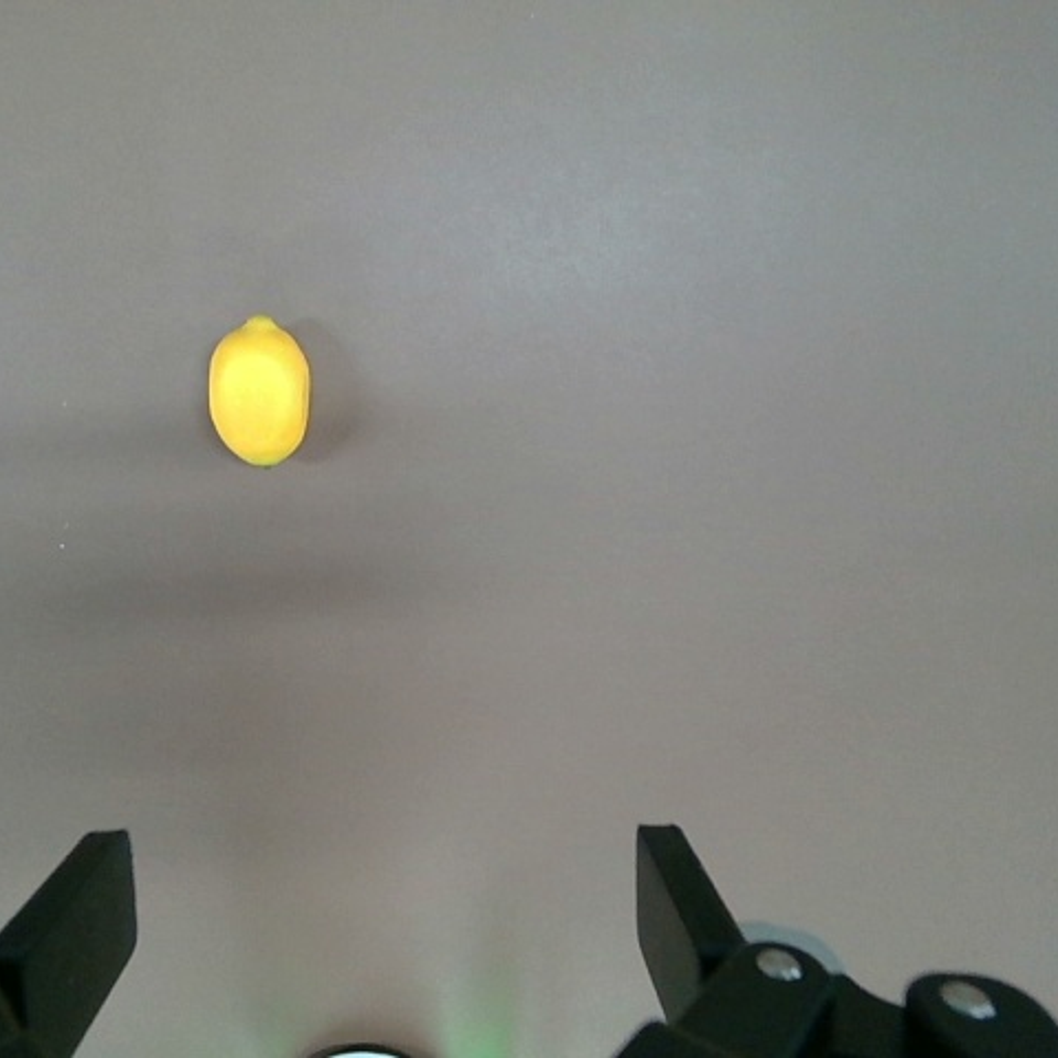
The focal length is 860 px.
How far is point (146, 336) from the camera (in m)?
0.550
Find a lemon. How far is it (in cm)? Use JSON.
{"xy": [256, 362], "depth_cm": 50.2}
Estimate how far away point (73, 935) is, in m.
0.124
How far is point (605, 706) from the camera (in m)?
0.617
